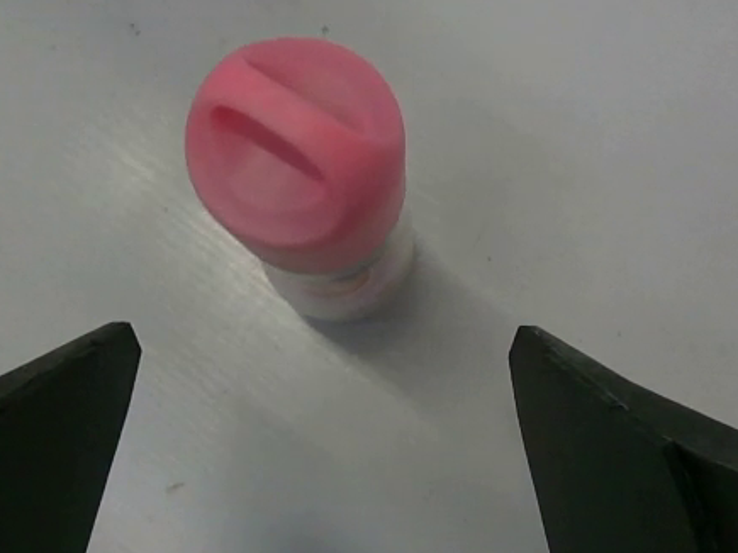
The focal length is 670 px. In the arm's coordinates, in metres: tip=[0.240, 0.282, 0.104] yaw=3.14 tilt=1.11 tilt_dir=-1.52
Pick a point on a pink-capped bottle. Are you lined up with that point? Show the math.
Pink-capped bottle: pixel (294, 150)
Spot straight below the gripper: (354, 369)
Offset right in the image ≈ 0.001 m
Offset up in the image ≈ 0.029 m
Image right, in the arm's axes = (cos(yaw), sin(yaw)) = (cos(3.14), sin(3.14)) = (-1.000, 0.002)
Image up, in the arm's axes = (-sin(yaw), cos(yaw)) = (-0.002, -1.000)
Move = offset right · image right + offset up · image up = 0.001 · (-1.000, 0.002) + 0.029 · (-0.002, -1.000) = (-0.001, -0.029) m
Target = tip + move = (0.240, 0.282) + (-0.001, -0.029) = (0.239, 0.253) m
Length of the move = √((-0.001)² + (-0.029)²) = 0.029 m
Lined up (within 0.02 m)? 0.029 ≥ 0.02, so no
